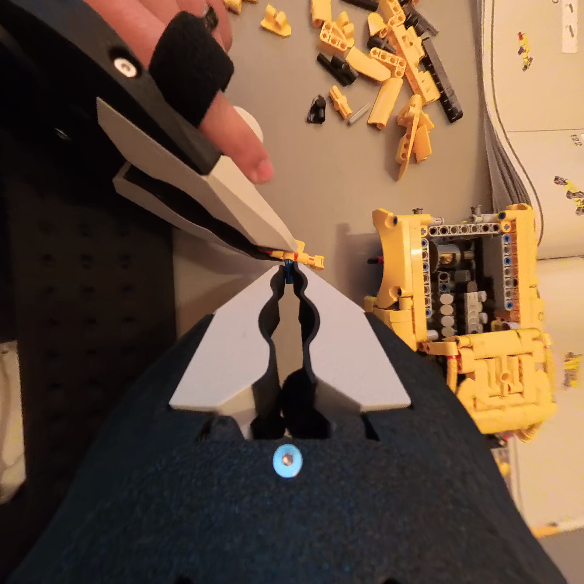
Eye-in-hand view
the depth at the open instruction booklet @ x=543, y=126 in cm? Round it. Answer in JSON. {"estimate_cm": 21}
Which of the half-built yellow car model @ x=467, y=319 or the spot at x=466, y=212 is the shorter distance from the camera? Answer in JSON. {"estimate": "half-built yellow car model @ x=467, y=319"}
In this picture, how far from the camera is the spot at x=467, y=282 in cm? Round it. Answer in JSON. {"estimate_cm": 17}
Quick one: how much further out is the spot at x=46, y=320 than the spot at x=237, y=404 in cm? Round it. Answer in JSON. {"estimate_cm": 10}
